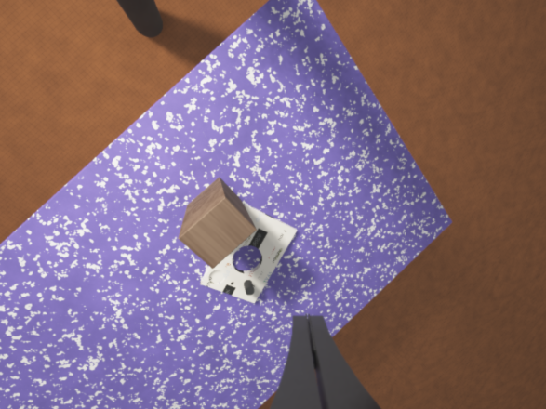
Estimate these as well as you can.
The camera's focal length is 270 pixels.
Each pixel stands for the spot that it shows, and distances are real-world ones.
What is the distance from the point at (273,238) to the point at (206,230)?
~0.18 m
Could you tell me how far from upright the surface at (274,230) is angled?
~90 deg
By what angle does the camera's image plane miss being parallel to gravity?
~70 deg
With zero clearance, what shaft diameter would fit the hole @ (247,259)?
~0.05 m
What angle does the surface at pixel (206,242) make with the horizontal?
~0 deg
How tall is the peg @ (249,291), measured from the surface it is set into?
~0.02 m
